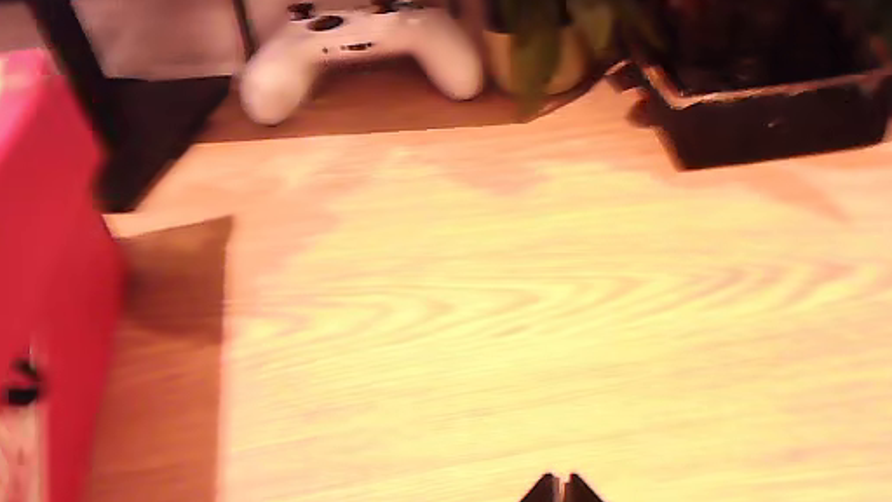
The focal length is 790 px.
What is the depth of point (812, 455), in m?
0.273
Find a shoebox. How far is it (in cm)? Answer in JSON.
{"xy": [53, 265], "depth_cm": 30.1}
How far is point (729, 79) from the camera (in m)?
0.466
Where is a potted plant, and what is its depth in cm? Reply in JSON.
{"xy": [765, 21], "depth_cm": 45.9}
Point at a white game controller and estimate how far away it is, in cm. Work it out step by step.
Pixel: (277, 77)
Opposite edges: (242, 70), (468, 40)
Apparent size = √((468 - 242)² + (70 - 40)²) = 228 px
Physical size ≈ 15.0 cm
Depth = focal length × physical size / apparent size = 790 × 15.0 / 228 = 52.0 cm
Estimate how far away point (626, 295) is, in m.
0.353
